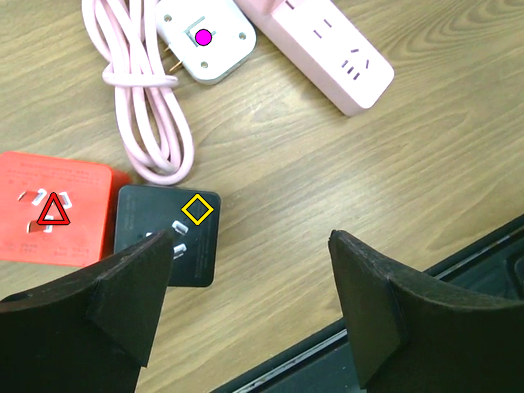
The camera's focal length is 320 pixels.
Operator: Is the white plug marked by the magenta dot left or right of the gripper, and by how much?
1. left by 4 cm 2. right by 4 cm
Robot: 1
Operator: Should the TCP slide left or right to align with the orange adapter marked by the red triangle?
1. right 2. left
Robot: 2
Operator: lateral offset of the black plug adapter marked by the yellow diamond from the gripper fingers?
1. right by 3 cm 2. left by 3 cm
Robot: 2
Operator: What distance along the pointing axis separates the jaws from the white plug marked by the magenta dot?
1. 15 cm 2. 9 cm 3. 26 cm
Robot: 1
